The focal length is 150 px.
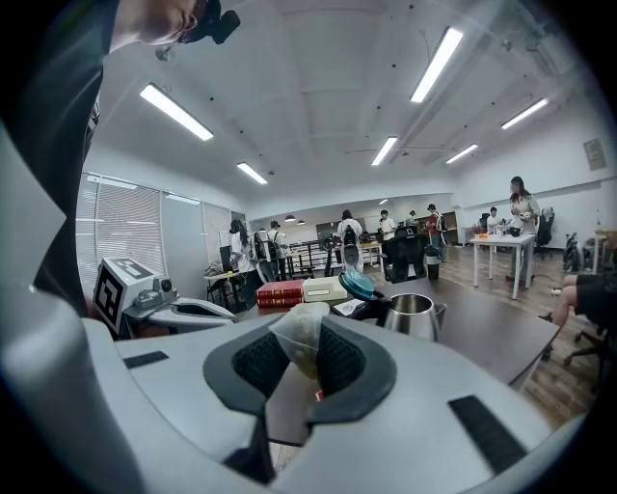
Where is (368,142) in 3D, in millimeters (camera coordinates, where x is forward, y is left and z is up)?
(3545, -1835, 2935)

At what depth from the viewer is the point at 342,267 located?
4702mm

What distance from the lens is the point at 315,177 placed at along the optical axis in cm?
491.2

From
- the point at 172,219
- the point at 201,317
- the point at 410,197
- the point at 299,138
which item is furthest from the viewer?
the point at 410,197

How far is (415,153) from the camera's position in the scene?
3.753m

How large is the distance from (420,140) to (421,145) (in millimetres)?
300

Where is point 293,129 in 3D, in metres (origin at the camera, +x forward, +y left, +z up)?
(3.005, 0.288, 2.751)

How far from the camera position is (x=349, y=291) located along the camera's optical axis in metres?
0.266

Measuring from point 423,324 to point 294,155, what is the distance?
4.911 m

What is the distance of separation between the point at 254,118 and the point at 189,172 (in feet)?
6.101

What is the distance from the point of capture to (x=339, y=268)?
4.764 m

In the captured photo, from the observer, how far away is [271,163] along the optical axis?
4360mm

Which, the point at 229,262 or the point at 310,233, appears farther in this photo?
the point at 310,233

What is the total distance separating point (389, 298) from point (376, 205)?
5.764m

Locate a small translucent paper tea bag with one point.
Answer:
(300,337)

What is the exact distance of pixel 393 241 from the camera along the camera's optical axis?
5.426ft

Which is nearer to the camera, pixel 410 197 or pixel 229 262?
pixel 229 262

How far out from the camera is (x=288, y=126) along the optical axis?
288.6cm
